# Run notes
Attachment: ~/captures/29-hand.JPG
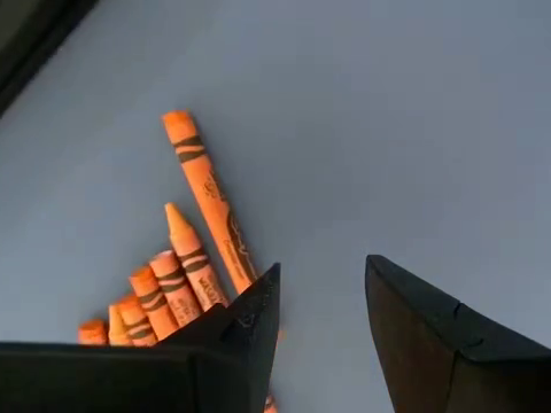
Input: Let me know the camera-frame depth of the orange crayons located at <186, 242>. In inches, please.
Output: 5.0
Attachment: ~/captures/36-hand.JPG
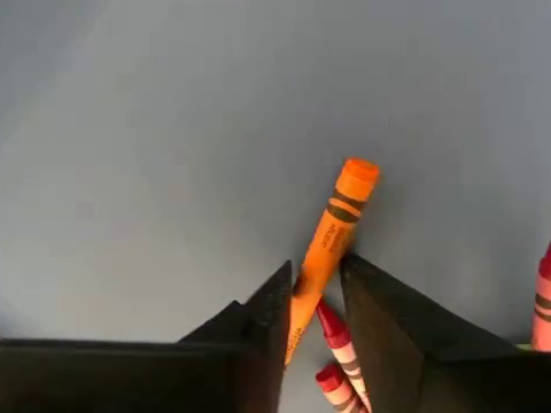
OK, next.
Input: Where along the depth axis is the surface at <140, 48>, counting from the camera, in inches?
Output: 3.4
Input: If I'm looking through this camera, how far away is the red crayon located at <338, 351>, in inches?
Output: 4.3
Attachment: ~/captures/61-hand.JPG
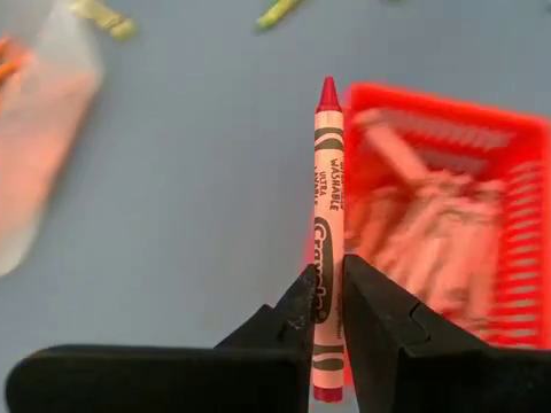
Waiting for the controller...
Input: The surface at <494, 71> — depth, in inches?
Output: 10.9
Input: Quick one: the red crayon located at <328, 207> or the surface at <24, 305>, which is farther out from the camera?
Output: surface at <24, 305>
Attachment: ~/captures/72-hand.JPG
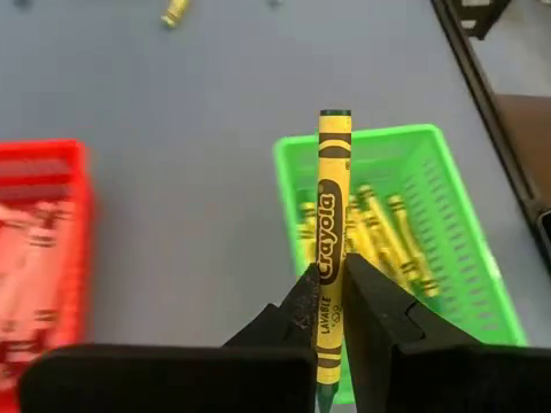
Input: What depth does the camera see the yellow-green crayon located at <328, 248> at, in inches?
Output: 3.8
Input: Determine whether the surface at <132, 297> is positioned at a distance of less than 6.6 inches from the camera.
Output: no
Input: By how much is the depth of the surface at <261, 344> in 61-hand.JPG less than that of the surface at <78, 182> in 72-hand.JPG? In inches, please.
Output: 6.1
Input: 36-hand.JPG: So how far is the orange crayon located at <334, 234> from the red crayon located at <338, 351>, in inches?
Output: 1.5
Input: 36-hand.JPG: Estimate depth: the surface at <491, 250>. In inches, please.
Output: 3.7
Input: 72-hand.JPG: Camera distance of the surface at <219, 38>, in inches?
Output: 13.4
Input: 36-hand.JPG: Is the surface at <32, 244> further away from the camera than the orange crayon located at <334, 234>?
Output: yes
